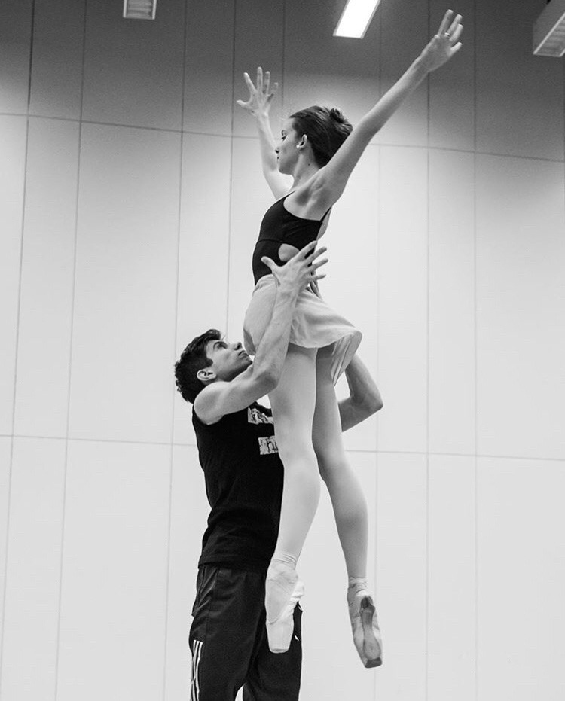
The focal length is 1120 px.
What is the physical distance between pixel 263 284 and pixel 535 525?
11.6 ft

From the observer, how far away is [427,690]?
651cm

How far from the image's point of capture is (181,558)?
21.0ft

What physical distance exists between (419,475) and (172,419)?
1522 mm

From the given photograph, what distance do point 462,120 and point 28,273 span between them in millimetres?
2921

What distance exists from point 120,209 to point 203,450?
2.65 m

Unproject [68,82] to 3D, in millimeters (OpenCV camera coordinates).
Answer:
(-1297, -1623, 6754)

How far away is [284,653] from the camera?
166 inches

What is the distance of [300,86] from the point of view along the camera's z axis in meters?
7.02

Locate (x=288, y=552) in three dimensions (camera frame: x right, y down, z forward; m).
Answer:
(0.02, 0.66, 3.66)

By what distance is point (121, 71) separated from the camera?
6832 millimetres

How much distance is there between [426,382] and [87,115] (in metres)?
2.63

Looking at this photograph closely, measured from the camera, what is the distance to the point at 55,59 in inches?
267

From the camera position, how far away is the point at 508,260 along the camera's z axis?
23.3ft

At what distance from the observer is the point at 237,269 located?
6.75 meters

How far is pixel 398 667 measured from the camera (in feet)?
21.3

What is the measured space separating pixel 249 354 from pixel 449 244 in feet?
10.3

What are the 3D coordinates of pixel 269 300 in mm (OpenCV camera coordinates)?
(-46, -176, 3883)
